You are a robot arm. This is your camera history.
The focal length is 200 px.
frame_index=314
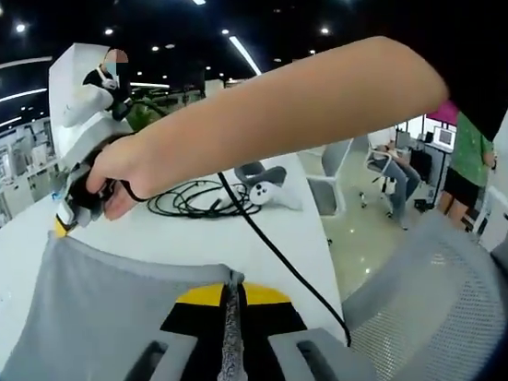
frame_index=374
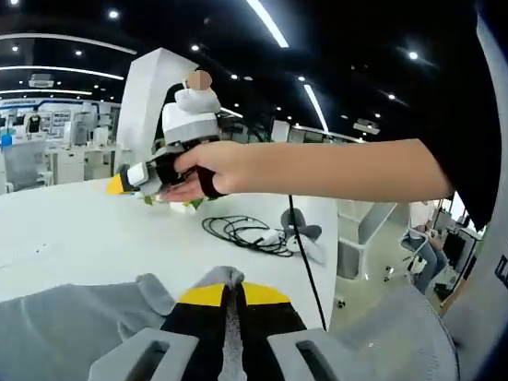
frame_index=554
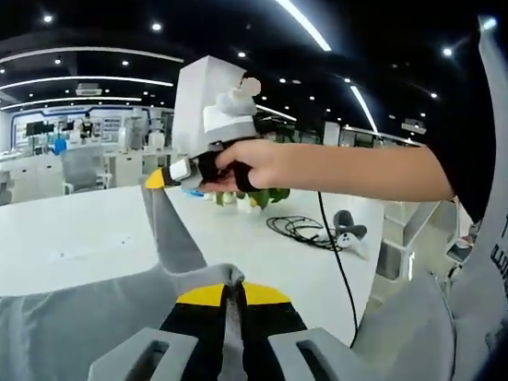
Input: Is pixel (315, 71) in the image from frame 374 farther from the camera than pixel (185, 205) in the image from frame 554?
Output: Yes.
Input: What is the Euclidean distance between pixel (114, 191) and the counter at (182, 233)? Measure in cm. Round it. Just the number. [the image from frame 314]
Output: 23
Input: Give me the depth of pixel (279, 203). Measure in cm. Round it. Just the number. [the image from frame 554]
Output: 105
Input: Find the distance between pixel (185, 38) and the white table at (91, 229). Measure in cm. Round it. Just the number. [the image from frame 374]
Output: 361
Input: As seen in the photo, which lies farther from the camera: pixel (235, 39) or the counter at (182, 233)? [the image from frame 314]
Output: pixel (235, 39)
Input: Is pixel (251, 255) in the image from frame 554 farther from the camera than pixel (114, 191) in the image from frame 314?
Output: Yes.
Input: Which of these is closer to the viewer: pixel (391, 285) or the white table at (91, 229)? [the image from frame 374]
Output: white table at (91, 229)
